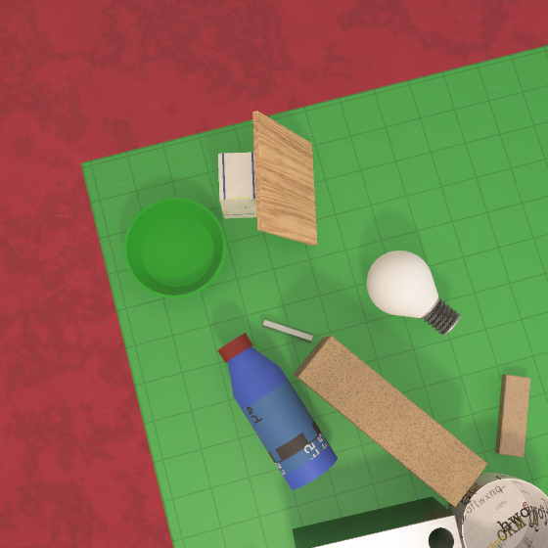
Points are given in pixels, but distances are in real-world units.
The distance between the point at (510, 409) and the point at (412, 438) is 124 mm.
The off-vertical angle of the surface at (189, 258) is 90 degrees.
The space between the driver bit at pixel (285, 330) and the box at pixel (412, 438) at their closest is 5 mm.
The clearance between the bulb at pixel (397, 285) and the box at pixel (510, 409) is 70 mm.
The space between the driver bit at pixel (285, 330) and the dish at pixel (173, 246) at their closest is 59 mm.
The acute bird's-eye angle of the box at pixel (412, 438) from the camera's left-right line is 39 degrees.
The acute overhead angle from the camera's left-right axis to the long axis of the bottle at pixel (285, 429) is 57 degrees.
